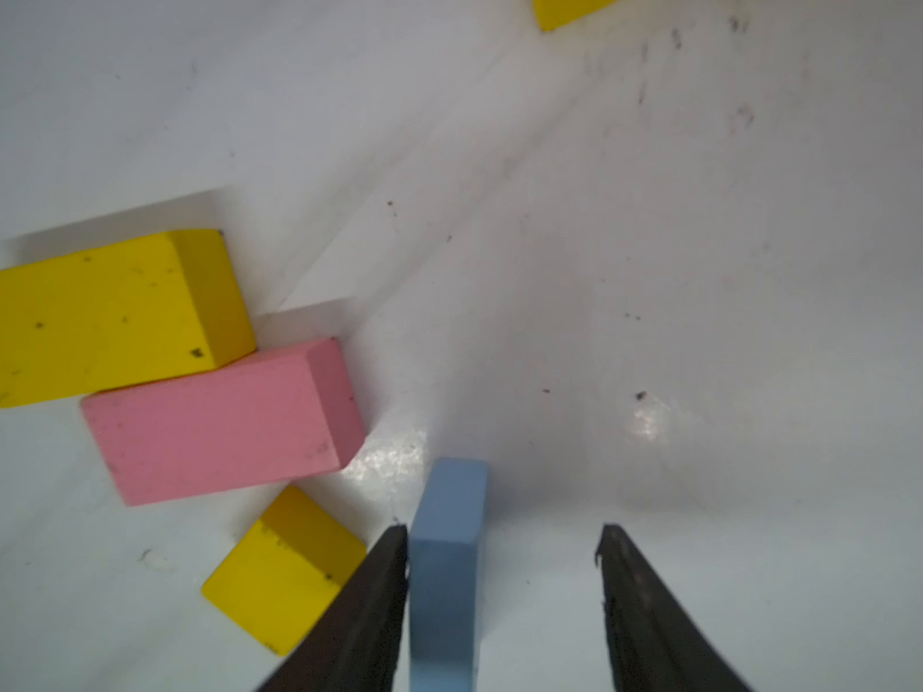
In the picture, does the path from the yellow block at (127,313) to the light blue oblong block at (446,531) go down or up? Down.
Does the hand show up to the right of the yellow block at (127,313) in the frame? Yes.
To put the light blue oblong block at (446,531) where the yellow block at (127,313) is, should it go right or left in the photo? Left.
